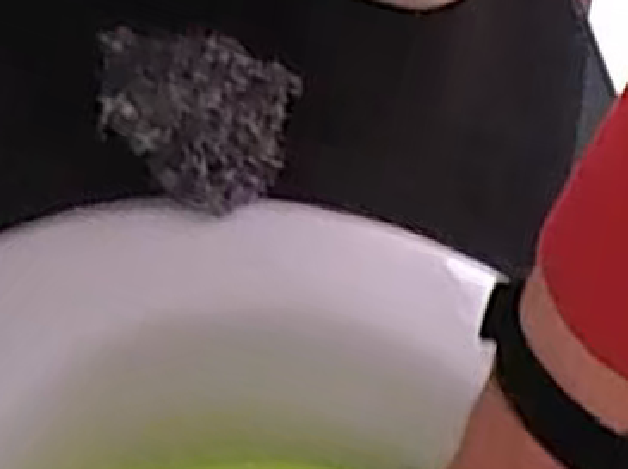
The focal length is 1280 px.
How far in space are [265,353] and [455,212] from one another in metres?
0.467

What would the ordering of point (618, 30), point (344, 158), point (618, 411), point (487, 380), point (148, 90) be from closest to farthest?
1. point (618, 411)
2. point (487, 380)
3. point (148, 90)
4. point (344, 158)
5. point (618, 30)

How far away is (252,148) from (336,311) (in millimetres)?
76

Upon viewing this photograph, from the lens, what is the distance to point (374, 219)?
52.2 centimetres

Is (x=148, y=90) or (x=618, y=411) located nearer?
(x=618, y=411)

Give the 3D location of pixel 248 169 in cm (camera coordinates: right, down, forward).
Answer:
(-2.6, -2.6, 51.9)

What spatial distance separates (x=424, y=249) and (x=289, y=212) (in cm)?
5.7

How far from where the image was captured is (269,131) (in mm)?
530

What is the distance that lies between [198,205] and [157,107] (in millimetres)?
42

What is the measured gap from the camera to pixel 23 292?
52.2 centimetres

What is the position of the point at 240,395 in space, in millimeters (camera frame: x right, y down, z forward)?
(-30, 65, 513)

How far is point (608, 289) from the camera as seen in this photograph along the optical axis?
1.122 feet

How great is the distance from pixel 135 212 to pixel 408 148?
428 mm

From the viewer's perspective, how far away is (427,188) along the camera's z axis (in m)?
0.942

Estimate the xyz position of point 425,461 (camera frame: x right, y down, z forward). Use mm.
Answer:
(44, 89, 494)

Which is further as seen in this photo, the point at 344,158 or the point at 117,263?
the point at 344,158

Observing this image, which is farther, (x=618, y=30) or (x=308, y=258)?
(x=618, y=30)

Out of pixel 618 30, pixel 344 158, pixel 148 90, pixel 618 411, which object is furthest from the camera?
pixel 618 30

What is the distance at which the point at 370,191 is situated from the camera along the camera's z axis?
946 mm

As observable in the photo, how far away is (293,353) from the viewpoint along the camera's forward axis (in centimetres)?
50.7

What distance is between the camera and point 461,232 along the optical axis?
963 millimetres

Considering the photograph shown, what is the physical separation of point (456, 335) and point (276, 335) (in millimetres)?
72

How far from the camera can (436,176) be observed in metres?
0.936
